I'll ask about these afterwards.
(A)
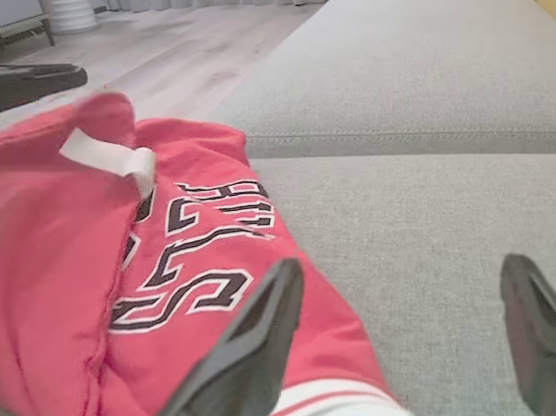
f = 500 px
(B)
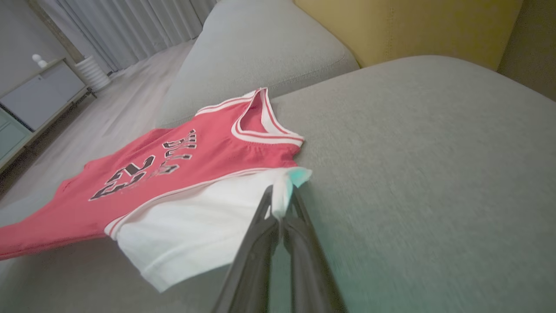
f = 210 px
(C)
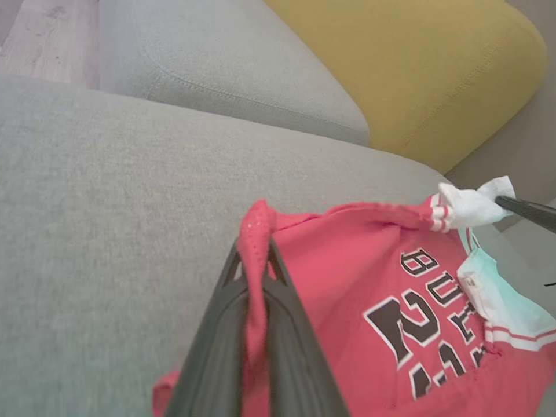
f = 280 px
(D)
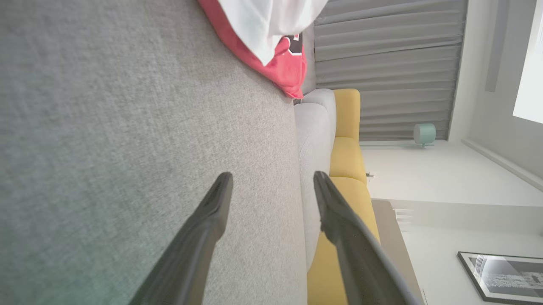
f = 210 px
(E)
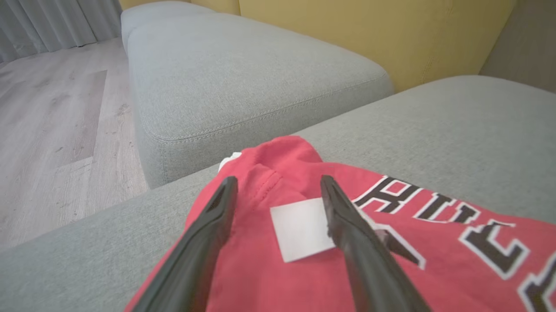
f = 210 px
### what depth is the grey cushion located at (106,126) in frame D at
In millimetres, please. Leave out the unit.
80

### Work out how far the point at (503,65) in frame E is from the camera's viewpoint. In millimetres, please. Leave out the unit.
547

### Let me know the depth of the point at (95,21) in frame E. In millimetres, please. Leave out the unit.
2337

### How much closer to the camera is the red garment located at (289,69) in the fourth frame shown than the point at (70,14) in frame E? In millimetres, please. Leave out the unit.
1946

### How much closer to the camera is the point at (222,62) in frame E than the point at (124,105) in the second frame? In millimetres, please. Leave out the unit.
1451

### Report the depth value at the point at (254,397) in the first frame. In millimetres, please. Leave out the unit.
83

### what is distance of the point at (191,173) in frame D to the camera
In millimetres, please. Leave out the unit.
120

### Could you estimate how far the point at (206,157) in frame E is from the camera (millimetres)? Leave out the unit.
325

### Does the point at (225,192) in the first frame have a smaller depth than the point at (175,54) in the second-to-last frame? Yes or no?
No.

